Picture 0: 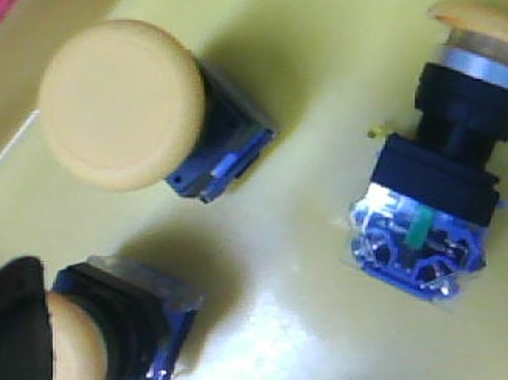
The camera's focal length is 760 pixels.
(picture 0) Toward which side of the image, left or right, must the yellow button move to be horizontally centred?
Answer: Right
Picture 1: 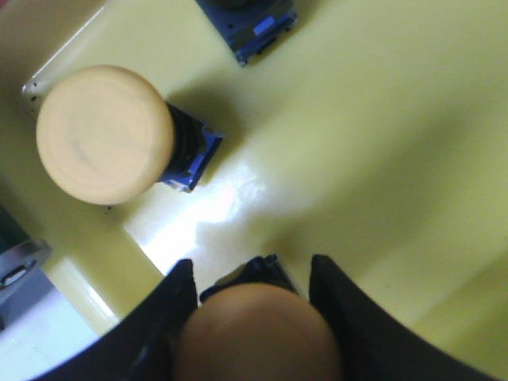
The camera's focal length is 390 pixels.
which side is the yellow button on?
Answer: Left
